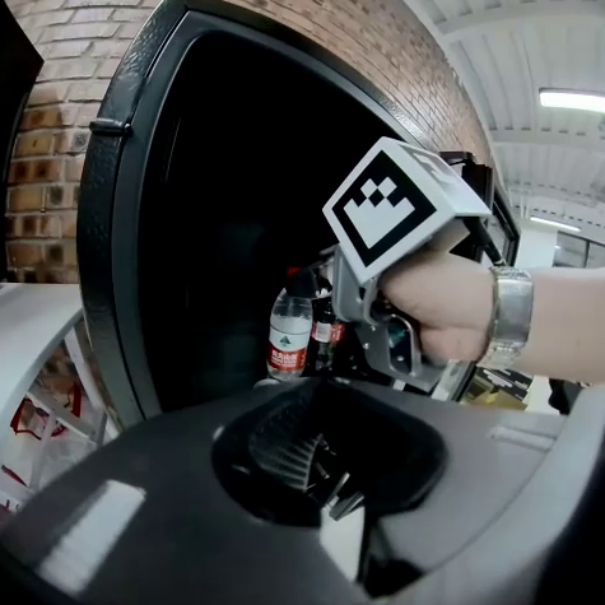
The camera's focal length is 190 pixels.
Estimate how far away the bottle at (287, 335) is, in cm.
27.3
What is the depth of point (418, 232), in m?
0.083
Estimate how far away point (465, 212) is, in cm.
7.6
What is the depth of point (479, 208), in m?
0.089
